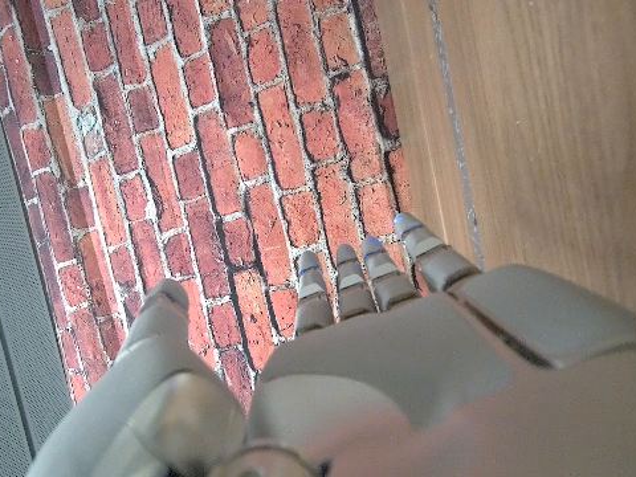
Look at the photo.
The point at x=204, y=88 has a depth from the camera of 56.7cm.
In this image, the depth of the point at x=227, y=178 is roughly 56.9cm.
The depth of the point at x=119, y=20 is 58.6cm.
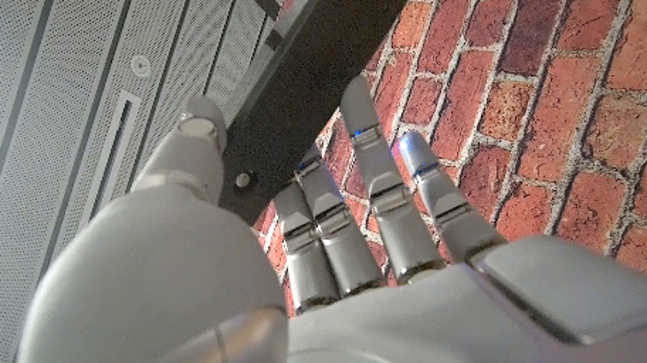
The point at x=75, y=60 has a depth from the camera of 105.6cm.
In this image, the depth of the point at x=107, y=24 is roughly 111.1cm.
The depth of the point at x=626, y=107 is 46.3cm.
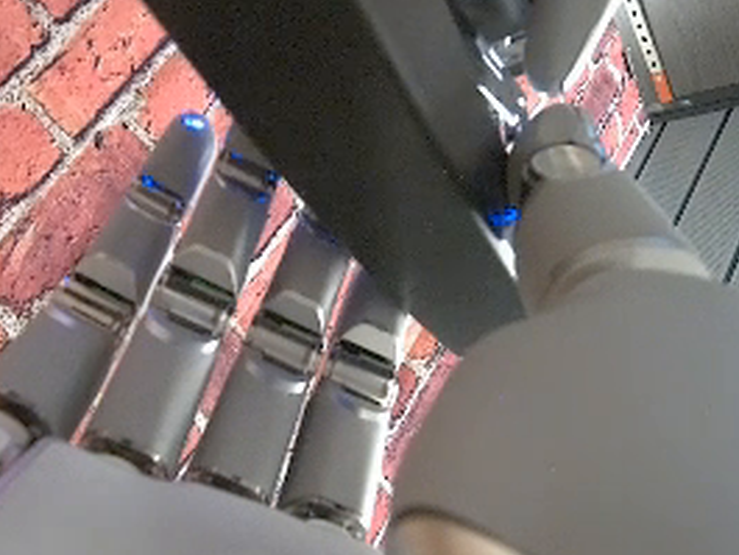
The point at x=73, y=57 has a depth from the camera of 53.4cm.
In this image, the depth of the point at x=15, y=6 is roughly 50.4cm.
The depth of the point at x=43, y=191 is 51.3cm.
